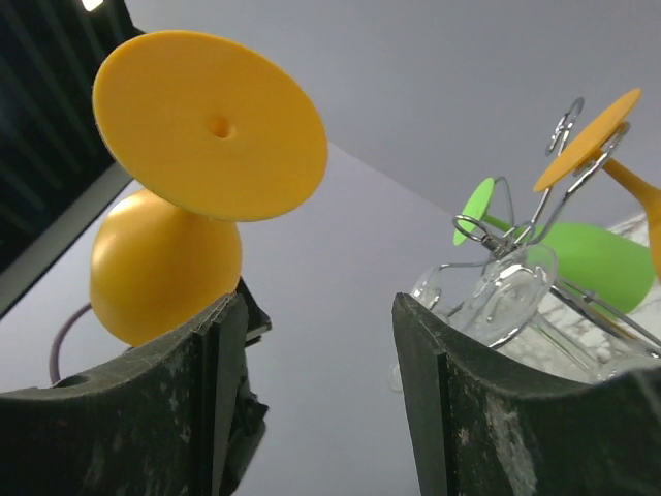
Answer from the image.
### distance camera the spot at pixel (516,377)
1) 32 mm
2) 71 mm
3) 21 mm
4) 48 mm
2) 71 mm

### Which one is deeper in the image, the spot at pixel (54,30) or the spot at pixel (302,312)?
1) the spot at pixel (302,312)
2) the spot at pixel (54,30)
2) the spot at pixel (54,30)

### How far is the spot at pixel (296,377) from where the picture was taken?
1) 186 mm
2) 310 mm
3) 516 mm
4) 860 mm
4) 860 mm

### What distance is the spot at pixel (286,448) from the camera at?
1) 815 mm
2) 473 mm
1) 815 mm

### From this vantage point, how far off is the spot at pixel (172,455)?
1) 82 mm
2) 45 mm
1) 82 mm

